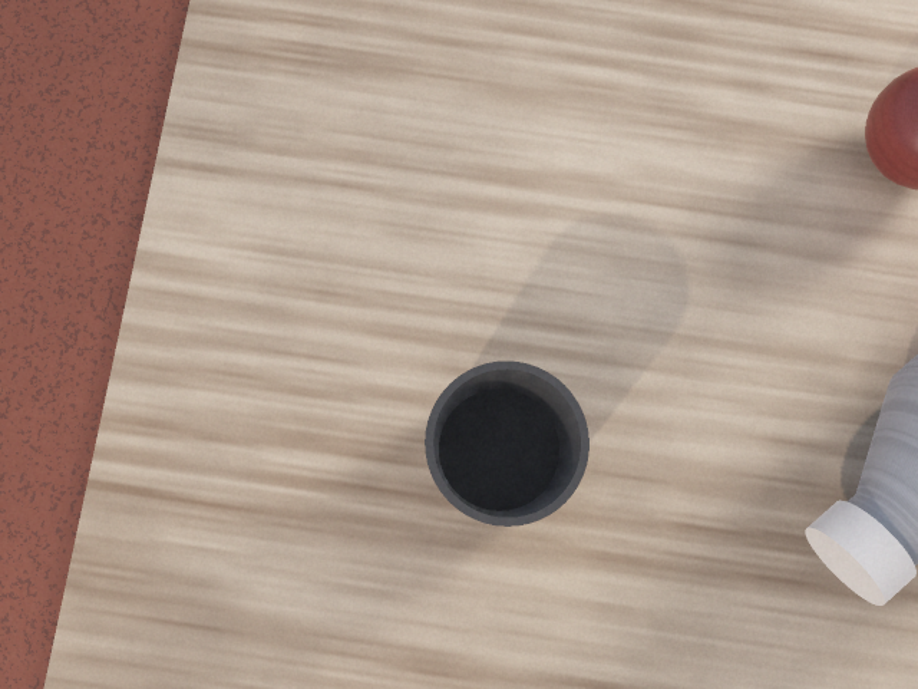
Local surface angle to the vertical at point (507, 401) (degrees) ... 90°
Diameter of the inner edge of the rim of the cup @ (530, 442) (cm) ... 4.3 centimetres
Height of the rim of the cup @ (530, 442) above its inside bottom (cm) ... 4.5 centimetres
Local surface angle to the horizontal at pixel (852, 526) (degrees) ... 45°
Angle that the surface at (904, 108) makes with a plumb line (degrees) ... 39°
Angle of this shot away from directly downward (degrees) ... 9°
